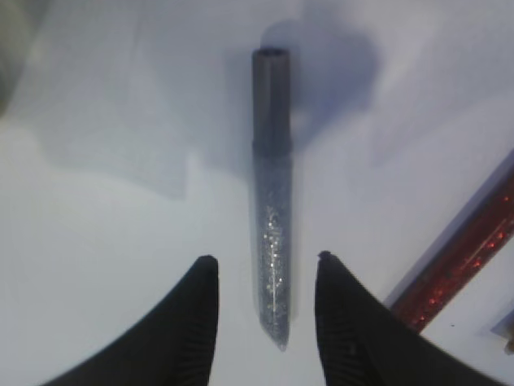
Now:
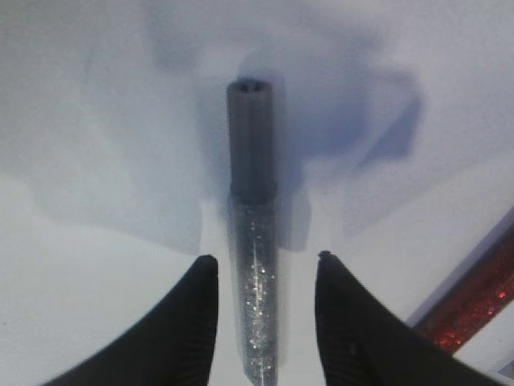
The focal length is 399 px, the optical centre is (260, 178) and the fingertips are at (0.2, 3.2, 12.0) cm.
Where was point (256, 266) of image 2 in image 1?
[273, 216]
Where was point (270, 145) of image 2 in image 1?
[287, 102]
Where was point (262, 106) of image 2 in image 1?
[282, 68]
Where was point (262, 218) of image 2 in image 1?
[278, 171]
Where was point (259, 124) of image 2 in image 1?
[279, 83]
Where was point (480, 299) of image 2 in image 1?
[471, 250]
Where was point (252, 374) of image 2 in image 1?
[267, 320]
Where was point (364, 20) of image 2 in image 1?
out of view
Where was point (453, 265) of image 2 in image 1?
[455, 211]
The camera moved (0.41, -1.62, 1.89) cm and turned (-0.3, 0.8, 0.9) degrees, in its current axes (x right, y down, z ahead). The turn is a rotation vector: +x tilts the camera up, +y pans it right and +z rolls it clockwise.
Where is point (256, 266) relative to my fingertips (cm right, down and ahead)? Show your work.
Match in image 1: (273, 216)
Lens distortion: small
With the camera's turn undone = (273, 216) rotated by (0.3, -0.8, -0.9) degrees = (268, 214)
Shift in y = 214 - 266 = -52 px
Pixels from centre = 214 - 178 = 36 px
Depth = (focal length · move down - pixels from centre · move ahead) / shift = (399 · (-1.62) - 36 · 1.89) / (-52) = (-646.38 - 68.04) / (-52) = -714.42 / (-52) = 13.7 cm
Right of the camera = (x - centre x) · depth / focal length = (256 - 260) · 13.7 / 399 = -0.1 cm
Down from the camera = (y - centre y) · depth / focal length = (266 - 178) · 13.7 / 399 = 3.0 cm
Offset = (right, down, depth) - fingertips = (-0.1, 3.0, 13.7) - (0.2, 3.2, 12.0) = (-0.3, -0.2, 1.7) cm
If I closed now, would that point be between the fingertips? no
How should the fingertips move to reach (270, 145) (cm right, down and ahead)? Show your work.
Match in image 1: (287, 102)
Lens distortion: small
With the camera's turn undone = (287, 102) rotated by (0.3, -0.8, -0.9) degrees = (280, 100)
Shift in y = 100 - 145 = -45 px
Pixels from centre = 100 - 178 = -78 px
Depth = (focal length · move down - pixels from centre · move ahead) / shift = (399 · (-1.62) - (-78) · 1.89) / (-45) = (-646.38 - (-147.42)) / (-45) = -498.96 / (-45) = 11.1 cm
Right of the camera = (x - centre x) · depth / focal length = (270 - 260) · 11.1 / 399 = 0.3 cm
Down from the camera = (y - centre y) · depth / focal length = (145 - 178) · 11.1 / 399 = -0.9 cm
Offset = (right, down, depth) - fingertips = (0.3, -0.9, 11.1) - (0.2, 3.2, 12.0) = (0.1, -4.1, -0.9) cm
If I closed now, would that point be between the fingertips? no
